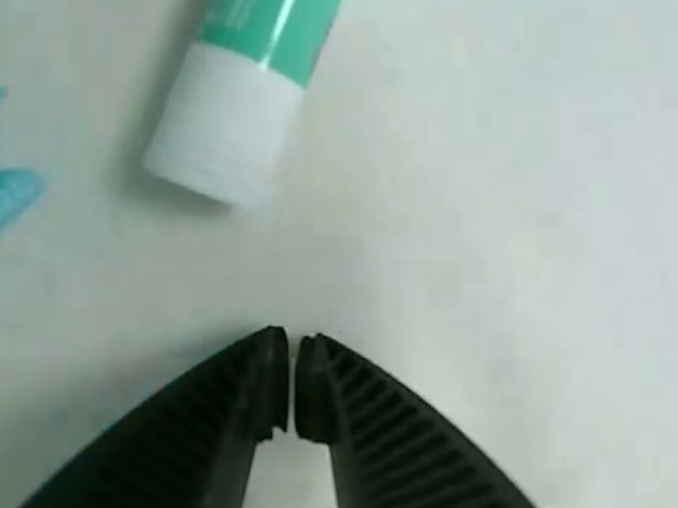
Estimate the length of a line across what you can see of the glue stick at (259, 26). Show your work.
Actual size ≈ 2.3 cm
Edge pixels: (209, 6), (319, 51)
Size in pixels = √((319 - 209)² + (51 - 6)²) = 119 px
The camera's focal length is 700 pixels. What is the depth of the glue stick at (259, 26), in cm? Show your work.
Depth = focal length × actual size / size in pixels = 700 × 2.3 / 119 = 13.5 cm
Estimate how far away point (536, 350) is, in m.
0.137
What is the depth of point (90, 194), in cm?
14.1
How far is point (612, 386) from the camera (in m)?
0.136
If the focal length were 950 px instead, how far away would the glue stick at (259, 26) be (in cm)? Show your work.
Depth = focal length × actual size / size in pixels = 950 × 2.3 / 119 = 18.4 cm
